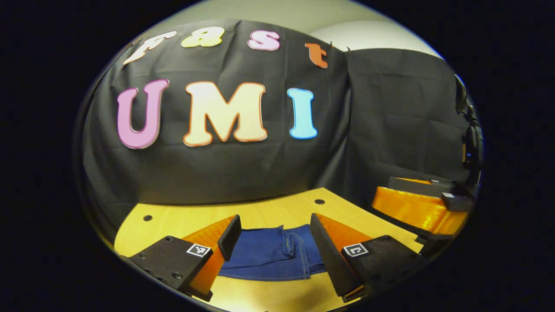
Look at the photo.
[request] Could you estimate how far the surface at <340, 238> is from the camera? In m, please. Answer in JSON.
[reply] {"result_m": 0.078}
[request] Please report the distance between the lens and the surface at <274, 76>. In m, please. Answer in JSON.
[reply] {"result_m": 0.487}
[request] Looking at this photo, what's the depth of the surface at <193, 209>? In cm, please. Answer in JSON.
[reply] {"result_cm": 50.7}
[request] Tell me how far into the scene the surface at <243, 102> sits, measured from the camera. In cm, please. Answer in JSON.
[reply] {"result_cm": 47.8}
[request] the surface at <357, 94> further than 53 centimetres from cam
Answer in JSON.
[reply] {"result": true}
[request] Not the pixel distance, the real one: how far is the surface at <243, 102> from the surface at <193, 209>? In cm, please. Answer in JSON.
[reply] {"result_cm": 56.0}
